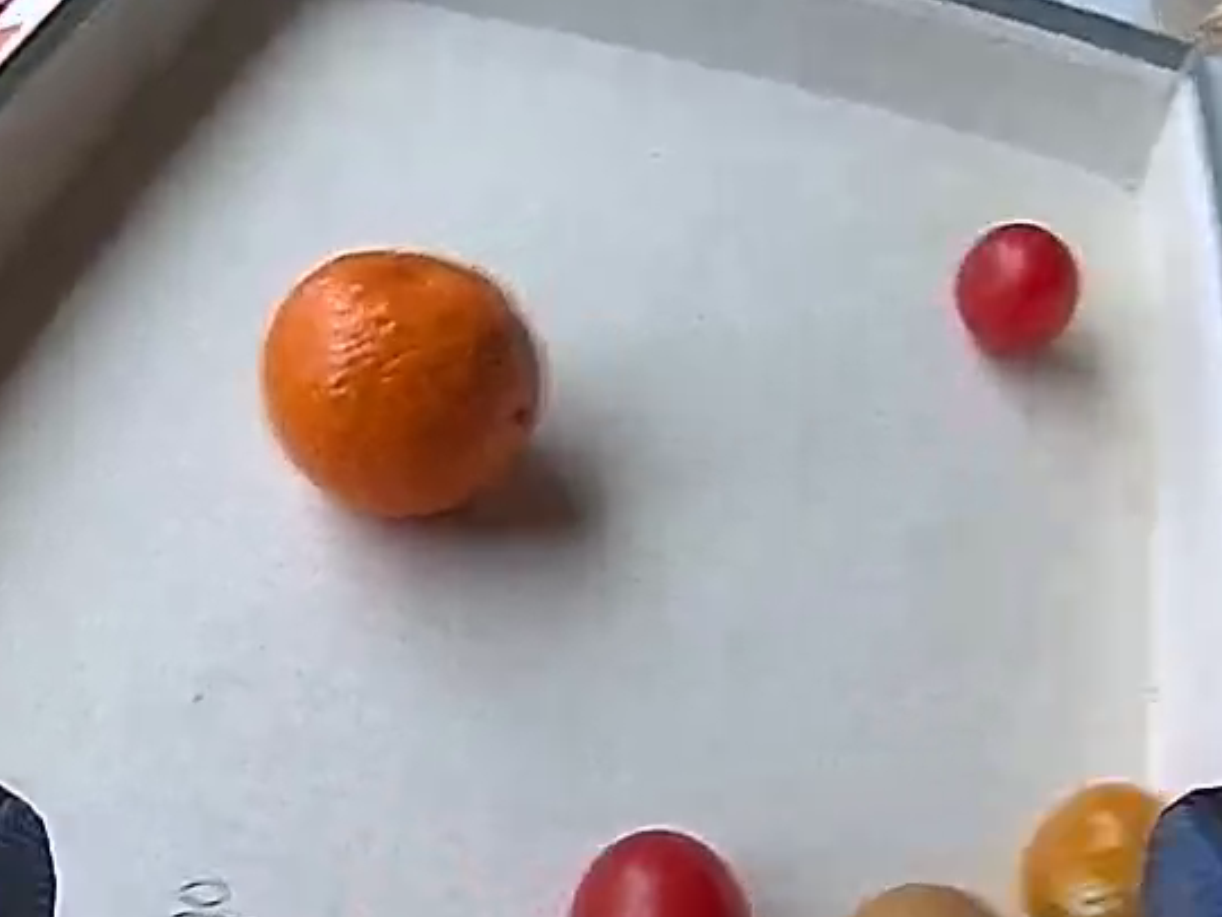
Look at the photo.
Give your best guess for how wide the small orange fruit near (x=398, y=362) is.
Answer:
1.5 inches
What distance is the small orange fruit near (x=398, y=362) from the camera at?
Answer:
7.1 inches
